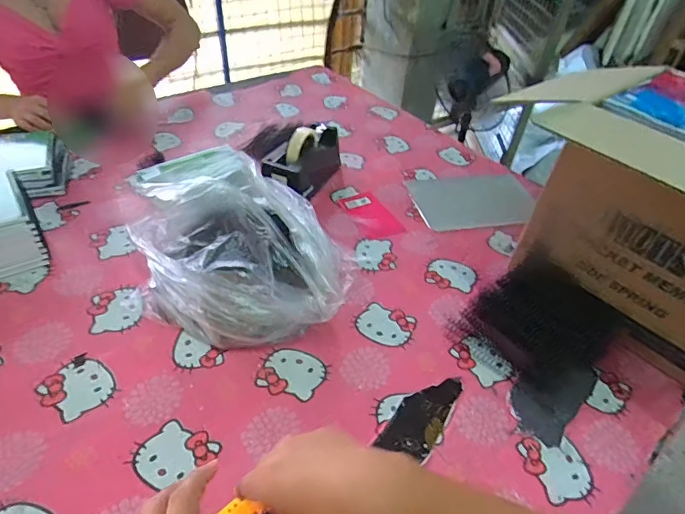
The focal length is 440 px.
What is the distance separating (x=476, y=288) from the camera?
2.327 ft

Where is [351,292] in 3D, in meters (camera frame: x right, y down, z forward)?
(0.014, 0.056, 0.697)

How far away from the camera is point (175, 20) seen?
1101 millimetres

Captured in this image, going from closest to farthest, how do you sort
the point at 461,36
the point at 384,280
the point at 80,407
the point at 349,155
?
the point at 80,407 → the point at 384,280 → the point at 349,155 → the point at 461,36

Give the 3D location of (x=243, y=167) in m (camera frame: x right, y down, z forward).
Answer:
(-0.154, -0.139, 0.689)

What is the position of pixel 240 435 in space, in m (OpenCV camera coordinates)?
(-0.119, 0.207, 0.514)

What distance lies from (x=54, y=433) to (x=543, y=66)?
2470mm

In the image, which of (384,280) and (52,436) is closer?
(52,436)

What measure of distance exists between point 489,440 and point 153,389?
41.7 cm

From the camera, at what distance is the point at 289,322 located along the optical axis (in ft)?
1.870

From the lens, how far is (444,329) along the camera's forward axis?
2.145ft

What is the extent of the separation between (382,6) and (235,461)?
213.0 cm

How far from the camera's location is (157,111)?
1.117 m

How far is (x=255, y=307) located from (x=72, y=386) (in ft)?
0.792

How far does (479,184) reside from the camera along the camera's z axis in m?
1.022

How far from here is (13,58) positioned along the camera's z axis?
1054mm

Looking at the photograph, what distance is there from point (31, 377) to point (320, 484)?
46.0 centimetres

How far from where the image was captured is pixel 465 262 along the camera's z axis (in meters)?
0.774

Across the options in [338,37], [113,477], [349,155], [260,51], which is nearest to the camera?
[113,477]

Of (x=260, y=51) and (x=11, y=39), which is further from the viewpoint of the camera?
(x=260, y=51)

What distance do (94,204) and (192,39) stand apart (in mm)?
652

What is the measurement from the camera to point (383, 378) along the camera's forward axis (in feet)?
1.914

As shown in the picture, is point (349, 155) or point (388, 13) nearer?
point (349, 155)
